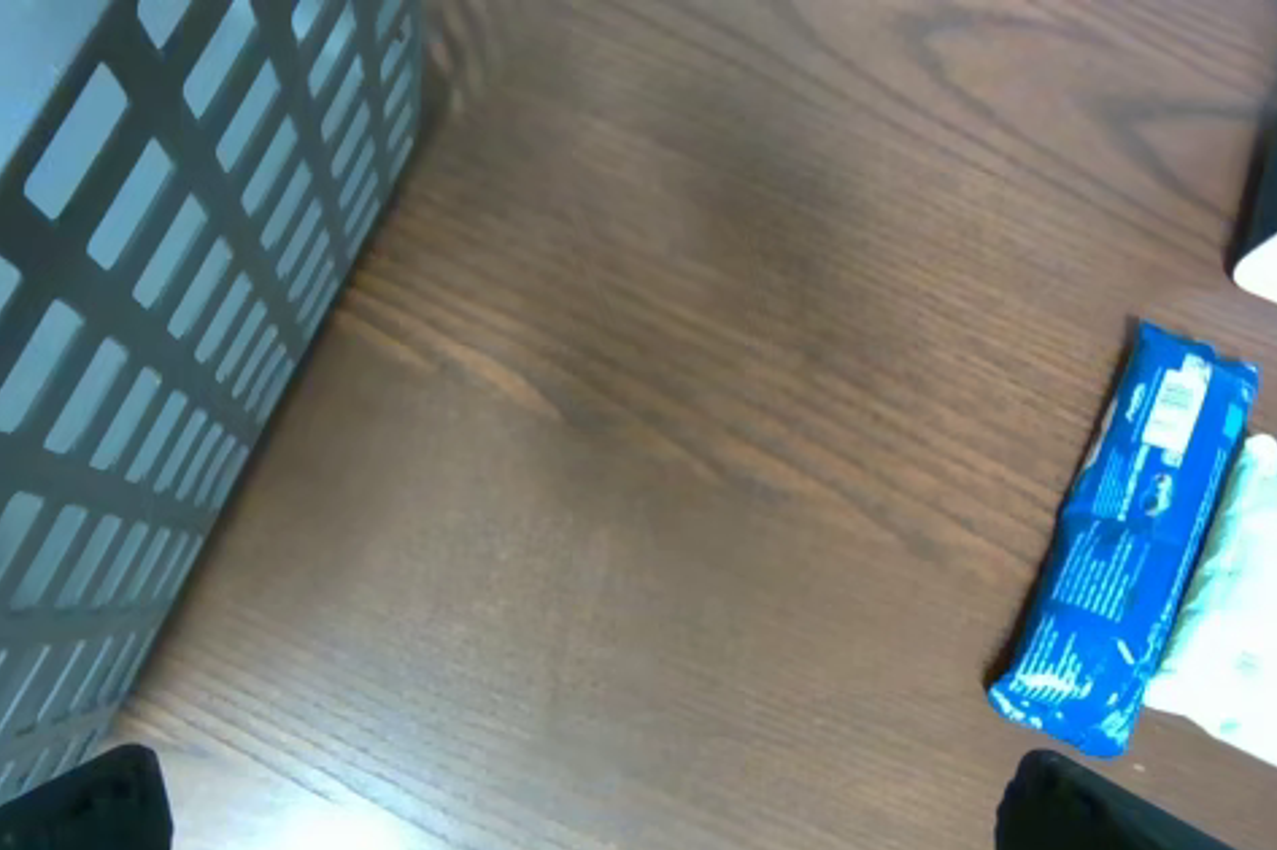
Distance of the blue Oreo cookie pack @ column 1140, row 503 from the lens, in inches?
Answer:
14.7 in.
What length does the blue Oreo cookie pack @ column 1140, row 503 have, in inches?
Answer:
7.3 in.
